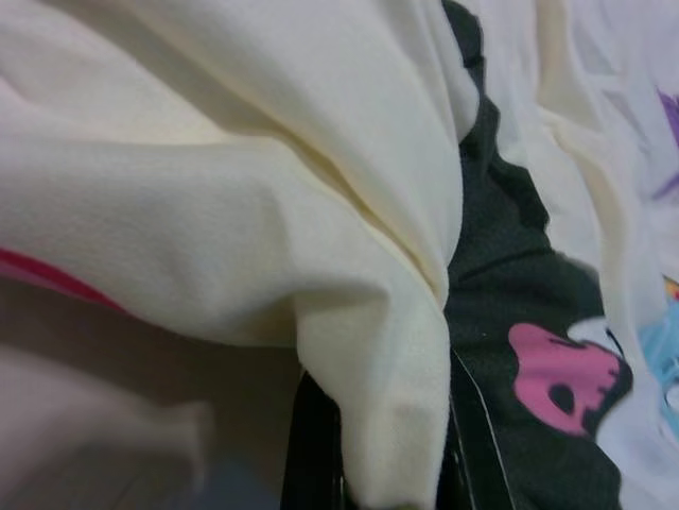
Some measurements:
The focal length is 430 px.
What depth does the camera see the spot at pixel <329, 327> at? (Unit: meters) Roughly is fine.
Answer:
0.06
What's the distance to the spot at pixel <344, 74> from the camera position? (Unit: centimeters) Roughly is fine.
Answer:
7
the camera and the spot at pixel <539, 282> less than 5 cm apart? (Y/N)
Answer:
N
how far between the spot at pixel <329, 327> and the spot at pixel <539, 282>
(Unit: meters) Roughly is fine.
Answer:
0.08
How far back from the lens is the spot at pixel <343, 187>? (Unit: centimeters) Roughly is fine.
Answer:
7
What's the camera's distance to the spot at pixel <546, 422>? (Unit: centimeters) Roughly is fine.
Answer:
10
